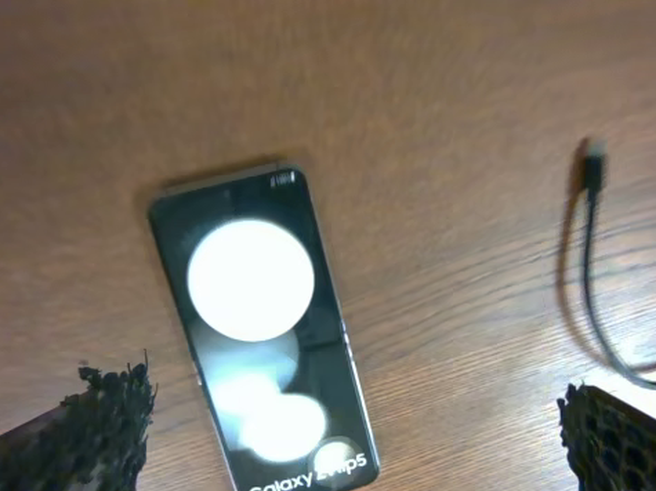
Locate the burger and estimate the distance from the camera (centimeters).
The camera can't see the burger from here.
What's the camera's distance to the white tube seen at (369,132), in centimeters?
No white tube in view, so I can't say.
Point to a phone.
(279,360)
Tell me the distance between the camera and the spot at pixel (434,426). [centimeters]
about 23.2 centimetres
